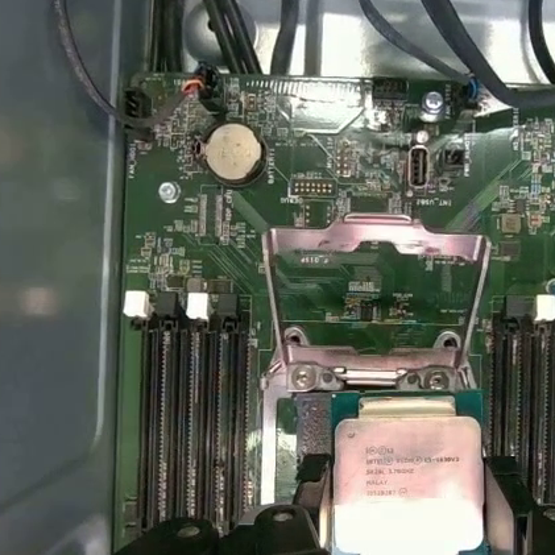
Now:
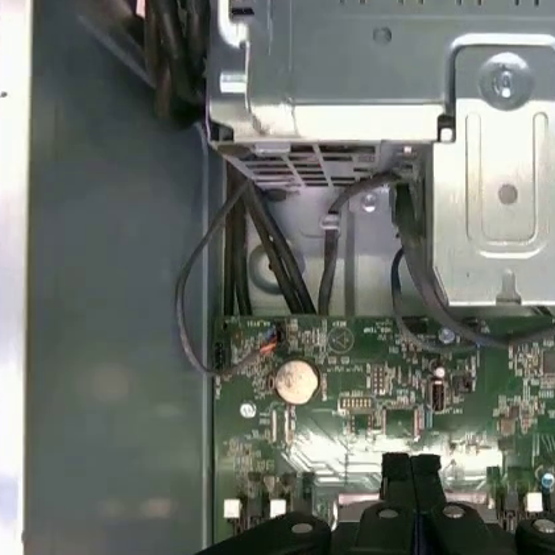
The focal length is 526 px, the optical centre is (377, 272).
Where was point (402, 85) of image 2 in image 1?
out of view
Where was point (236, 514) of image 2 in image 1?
[142, 312]
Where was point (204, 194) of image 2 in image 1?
out of view
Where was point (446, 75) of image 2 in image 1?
out of view
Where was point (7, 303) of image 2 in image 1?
out of view
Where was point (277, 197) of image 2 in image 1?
out of view
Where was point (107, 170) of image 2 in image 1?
out of view
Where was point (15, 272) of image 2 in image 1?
out of view
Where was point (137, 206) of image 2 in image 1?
out of view
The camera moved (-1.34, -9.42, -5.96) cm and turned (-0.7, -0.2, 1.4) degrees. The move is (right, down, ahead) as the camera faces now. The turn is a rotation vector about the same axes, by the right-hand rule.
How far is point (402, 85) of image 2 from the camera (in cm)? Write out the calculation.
Same point in image 1: out of view, so can't triangulate
Depth by eye ≈ 17.0 cm
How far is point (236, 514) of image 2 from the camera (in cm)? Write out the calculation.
Same point in image 1: (142, 312)
Lens distortion: small
Corrected for the turn = (142, 312) rotated by (0.7, 0.2, -1.4) degrees = (145, 311)
Parallax in y = 311 − 514 = -203 px
Pixels from centre = 311 − 272 = 39 px
Depth = (focal length × move down − pixels from centre × move ahead) ÷ parallax = (526 × (-9.42) − 39 × (-5.96)) ÷ (-203) = (-4954.92 − (-232.44)) ÷ (-203) = -4722.48 ÷ (-203) = 23.3 cm
